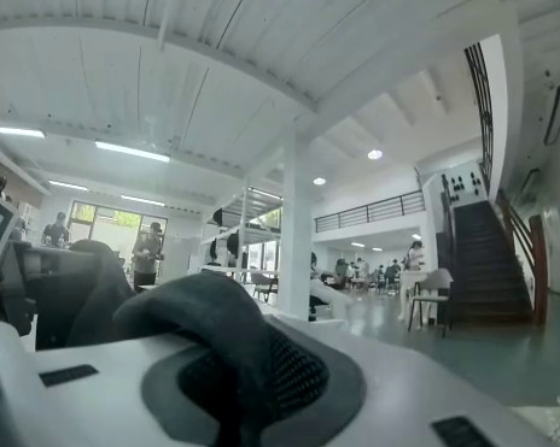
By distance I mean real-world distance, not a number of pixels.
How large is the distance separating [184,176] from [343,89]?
3.502 meters

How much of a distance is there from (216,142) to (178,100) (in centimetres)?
91.2

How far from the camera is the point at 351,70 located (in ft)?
4.762

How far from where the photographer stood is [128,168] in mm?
3120

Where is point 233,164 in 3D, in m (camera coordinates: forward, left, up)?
(3.241, 0.861, 1.116)

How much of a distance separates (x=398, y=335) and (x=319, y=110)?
9.458 ft

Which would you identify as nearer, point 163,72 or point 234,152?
point 163,72

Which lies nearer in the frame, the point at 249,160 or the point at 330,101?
the point at 330,101

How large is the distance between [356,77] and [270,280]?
8.898 feet

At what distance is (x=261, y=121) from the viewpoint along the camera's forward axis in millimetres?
2210

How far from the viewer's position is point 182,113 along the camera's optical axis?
6.498 feet

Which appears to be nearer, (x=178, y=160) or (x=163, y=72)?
(x=163, y=72)

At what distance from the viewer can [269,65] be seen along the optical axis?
1.455 meters

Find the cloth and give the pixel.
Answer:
(213,325)

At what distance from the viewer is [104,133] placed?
200.5 cm

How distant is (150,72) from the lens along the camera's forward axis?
1.323 metres

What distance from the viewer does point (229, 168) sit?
3.278 m

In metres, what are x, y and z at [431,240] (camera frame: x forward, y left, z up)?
(2.285, -2.243, -0.240)
